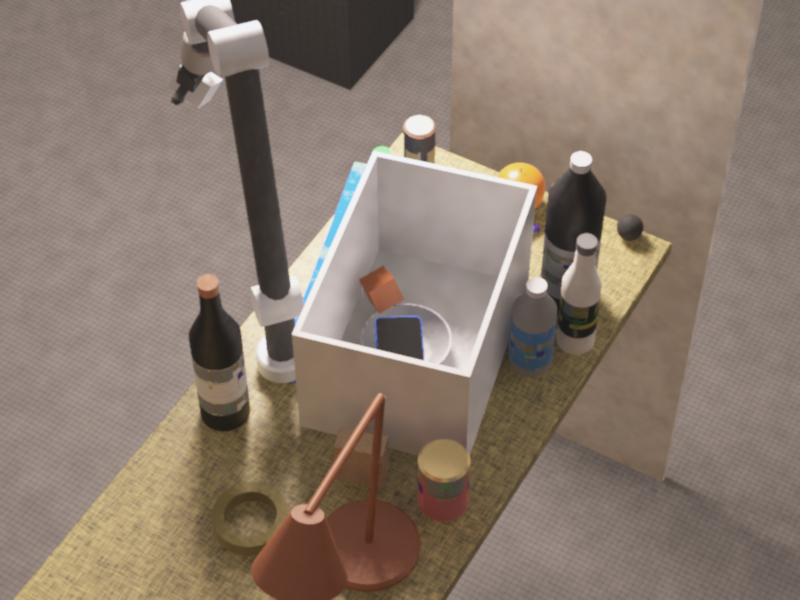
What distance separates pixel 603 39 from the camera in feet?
9.34

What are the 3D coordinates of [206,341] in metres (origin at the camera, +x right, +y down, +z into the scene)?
(-0.274, 0.059, 2.412)

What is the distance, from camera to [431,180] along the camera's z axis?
263.0 centimetres

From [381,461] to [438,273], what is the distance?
1.402 feet

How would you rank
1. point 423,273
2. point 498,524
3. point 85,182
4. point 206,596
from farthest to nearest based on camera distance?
1. point 85,182
2. point 498,524
3. point 423,273
4. point 206,596

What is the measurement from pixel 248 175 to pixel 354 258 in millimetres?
324

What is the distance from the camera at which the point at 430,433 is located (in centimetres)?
247.9

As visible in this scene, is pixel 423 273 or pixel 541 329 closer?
pixel 541 329

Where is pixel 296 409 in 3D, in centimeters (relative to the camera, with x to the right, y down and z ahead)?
(-15.7, 16.7, 258.9)

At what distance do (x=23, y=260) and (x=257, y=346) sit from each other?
1583 mm

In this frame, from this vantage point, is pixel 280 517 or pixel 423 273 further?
pixel 423 273

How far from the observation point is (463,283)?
2.74 m

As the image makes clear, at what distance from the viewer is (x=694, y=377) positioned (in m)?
3.81

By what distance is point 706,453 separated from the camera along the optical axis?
3681 mm

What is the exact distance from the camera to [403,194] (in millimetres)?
2673

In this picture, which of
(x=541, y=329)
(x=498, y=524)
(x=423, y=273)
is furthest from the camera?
(x=498, y=524)

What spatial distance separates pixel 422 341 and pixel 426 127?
396 mm

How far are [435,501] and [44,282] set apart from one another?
1.85 m

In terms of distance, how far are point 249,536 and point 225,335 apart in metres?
0.29

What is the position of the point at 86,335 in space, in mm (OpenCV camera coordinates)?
(-718, 81, 3899)

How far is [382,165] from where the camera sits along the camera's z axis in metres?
2.64

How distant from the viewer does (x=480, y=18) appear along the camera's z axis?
9.728 ft

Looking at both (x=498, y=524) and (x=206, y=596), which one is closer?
(x=206, y=596)
